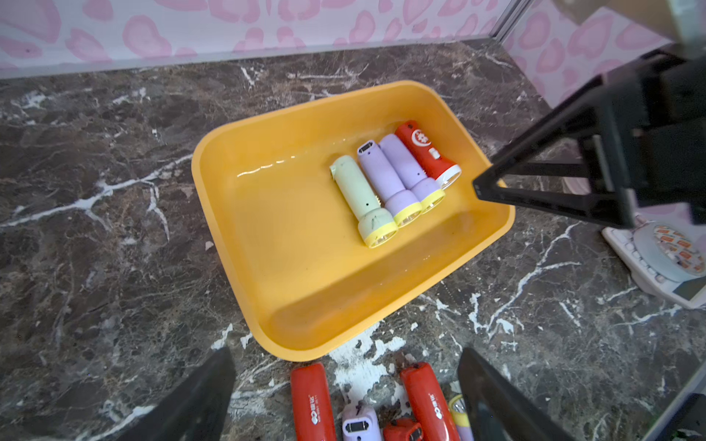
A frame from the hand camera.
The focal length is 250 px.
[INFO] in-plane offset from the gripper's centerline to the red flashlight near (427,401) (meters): right 0.083; down 0.178
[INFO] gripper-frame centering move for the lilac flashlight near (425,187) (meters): right 0.109; down 0.029
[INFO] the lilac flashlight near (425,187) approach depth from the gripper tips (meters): 0.257
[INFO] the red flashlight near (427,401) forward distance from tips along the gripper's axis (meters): 0.082
